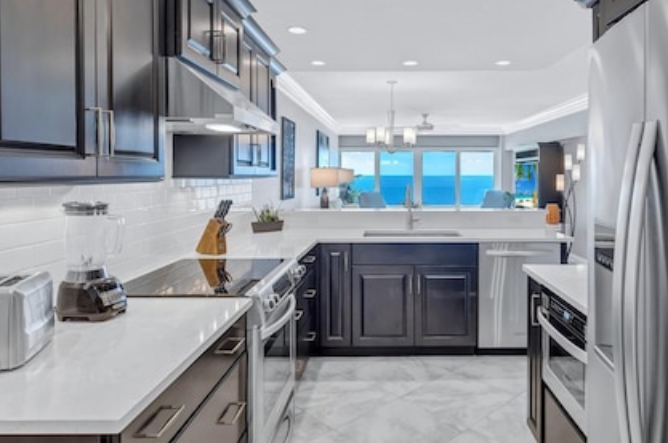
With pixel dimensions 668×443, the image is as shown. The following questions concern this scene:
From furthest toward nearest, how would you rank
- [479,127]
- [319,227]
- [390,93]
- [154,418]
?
1. [479,127]
2. [390,93]
3. [319,227]
4. [154,418]

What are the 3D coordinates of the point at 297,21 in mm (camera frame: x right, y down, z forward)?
(-216, -1227, 2935)

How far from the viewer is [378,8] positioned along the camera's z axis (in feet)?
8.66

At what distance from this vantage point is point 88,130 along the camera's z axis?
152 cm

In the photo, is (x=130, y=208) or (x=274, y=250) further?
(x=274, y=250)

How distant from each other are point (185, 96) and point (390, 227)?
2666 mm

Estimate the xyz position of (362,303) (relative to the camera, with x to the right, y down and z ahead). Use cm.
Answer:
(24, 62, 378)

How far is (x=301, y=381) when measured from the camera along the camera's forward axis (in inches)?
134

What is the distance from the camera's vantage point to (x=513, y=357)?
3652 millimetres

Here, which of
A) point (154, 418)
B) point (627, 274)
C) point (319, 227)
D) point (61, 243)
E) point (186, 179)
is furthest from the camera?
point (319, 227)

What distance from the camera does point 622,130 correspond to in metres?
1.08

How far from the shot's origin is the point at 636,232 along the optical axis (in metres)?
0.89

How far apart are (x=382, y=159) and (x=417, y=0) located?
10.4 m

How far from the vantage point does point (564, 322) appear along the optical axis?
1804 millimetres

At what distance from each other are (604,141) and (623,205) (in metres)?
0.33

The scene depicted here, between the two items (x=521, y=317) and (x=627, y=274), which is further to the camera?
(x=521, y=317)

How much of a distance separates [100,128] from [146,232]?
43.0 inches

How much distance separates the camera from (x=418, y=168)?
40.9 ft

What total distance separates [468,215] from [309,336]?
171cm

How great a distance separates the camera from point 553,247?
3597 millimetres

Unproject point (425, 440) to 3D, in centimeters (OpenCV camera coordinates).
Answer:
(49, 113, 259)

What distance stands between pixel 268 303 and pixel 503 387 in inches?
74.5

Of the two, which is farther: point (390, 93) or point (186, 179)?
point (390, 93)
